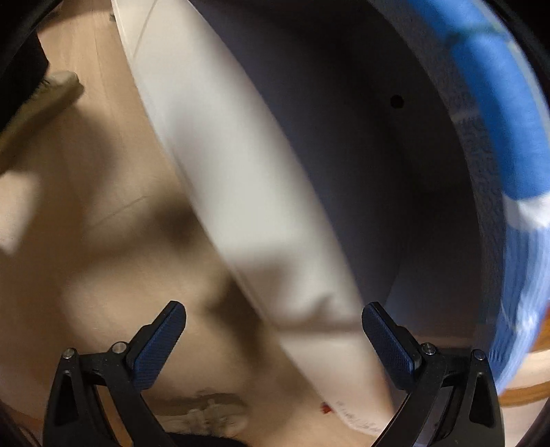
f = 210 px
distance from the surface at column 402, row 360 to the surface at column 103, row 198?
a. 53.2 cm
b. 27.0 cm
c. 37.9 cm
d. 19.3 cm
c
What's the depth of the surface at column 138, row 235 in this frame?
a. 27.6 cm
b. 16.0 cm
a
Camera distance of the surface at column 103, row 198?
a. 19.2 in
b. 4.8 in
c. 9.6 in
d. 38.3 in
c
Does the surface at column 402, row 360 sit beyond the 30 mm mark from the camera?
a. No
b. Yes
b
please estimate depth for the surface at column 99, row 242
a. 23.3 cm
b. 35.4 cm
a
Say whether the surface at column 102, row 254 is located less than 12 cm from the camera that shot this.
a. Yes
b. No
b
